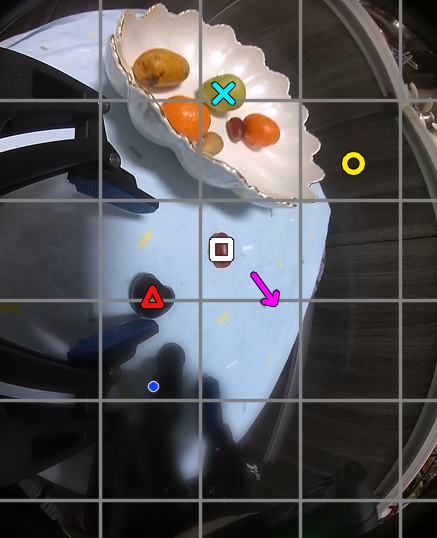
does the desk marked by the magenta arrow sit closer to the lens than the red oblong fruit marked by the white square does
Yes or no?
no
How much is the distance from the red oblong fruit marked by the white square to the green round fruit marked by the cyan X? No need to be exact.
About 16 cm, straight-line.
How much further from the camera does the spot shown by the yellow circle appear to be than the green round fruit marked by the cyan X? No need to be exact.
Roughly 22 cm.
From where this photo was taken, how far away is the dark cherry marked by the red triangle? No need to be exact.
12 cm or so.
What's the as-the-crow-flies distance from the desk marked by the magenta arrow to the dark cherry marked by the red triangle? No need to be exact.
I'd say 16 cm.
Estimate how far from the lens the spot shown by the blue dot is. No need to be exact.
Its depth is about 10 cm.
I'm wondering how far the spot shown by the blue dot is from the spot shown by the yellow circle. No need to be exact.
Just about 57 cm.
